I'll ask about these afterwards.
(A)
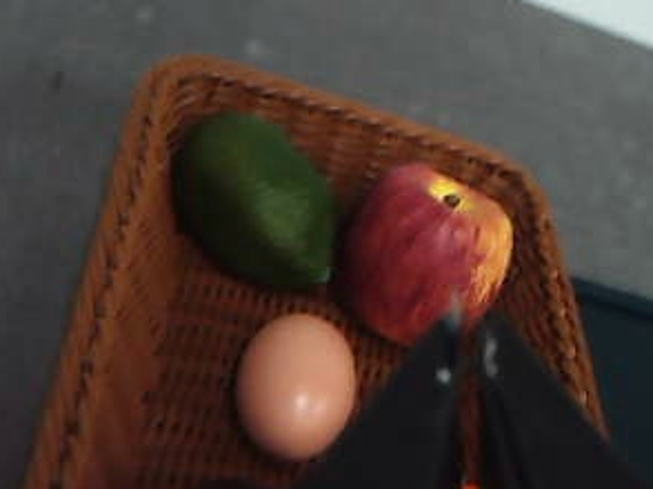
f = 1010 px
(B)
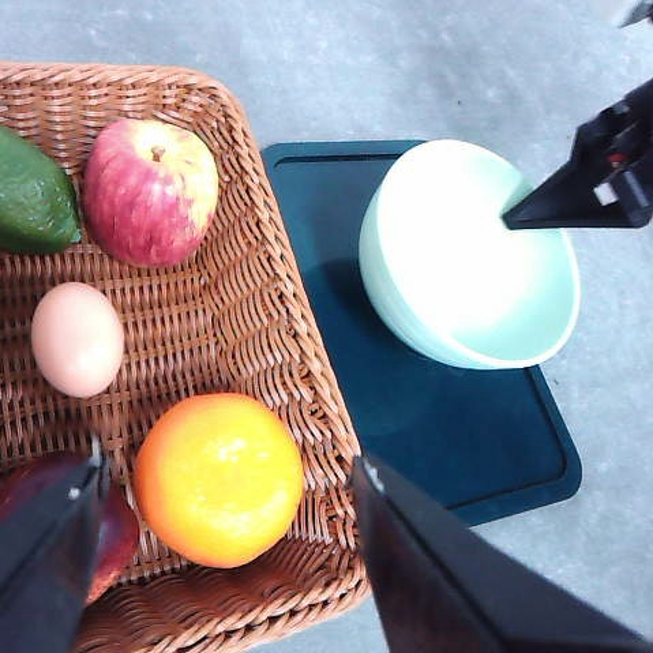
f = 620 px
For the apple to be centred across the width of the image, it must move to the right.
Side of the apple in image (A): right.
